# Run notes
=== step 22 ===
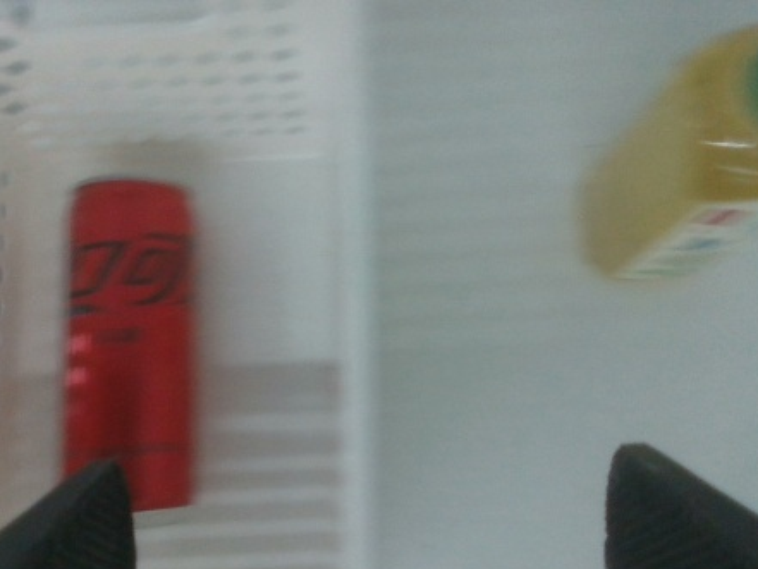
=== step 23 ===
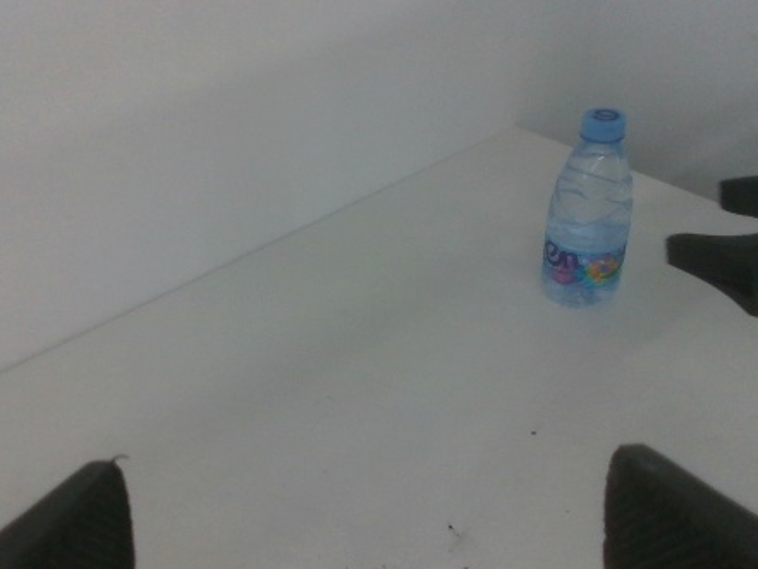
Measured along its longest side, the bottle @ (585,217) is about 6.5 inches.
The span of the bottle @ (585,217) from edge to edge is 2.4 inches.
